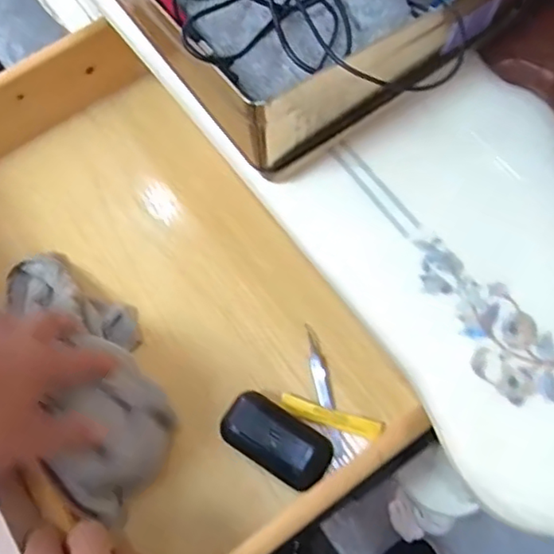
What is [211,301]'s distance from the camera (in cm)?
52.5

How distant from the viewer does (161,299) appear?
524 millimetres

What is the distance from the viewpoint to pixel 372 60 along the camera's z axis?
326 millimetres

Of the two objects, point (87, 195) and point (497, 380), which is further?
point (87, 195)

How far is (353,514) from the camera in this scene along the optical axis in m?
0.748

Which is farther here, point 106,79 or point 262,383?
point 106,79

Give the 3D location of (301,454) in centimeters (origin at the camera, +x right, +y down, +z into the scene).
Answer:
(1.9, 13.7, 44.8)

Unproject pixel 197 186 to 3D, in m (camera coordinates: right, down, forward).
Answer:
(-0.077, -0.087, 0.559)

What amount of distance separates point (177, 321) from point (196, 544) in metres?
0.182

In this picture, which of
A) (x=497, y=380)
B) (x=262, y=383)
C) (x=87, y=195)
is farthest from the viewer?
(x=87, y=195)

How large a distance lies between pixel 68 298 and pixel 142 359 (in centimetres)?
8.1

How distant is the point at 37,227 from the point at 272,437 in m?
0.305

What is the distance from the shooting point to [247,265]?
1.744 ft

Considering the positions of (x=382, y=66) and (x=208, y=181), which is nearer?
(x=382, y=66)

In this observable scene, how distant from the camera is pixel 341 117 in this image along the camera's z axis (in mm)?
362

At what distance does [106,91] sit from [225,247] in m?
0.222

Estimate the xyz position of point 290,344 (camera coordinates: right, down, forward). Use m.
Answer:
(0.012, 0.059, 0.507)

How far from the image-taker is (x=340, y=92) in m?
0.337

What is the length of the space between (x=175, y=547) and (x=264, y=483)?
84 mm

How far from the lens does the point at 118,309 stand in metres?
0.513

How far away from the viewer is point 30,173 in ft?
1.873

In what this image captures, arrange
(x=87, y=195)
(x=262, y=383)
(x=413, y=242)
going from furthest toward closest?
1. (x=87, y=195)
2. (x=262, y=383)
3. (x=413, y=242)

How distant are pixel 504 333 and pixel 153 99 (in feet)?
1.410
